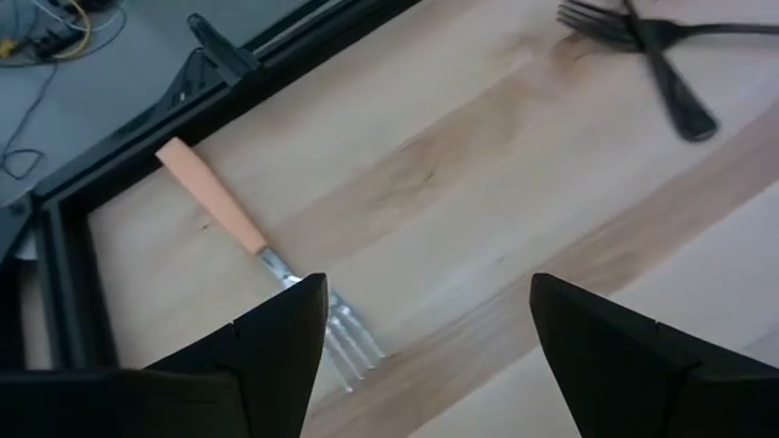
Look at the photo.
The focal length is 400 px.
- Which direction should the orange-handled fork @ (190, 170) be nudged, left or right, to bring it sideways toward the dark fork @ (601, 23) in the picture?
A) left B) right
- B
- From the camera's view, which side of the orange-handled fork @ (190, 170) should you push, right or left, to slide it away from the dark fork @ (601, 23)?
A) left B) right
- B
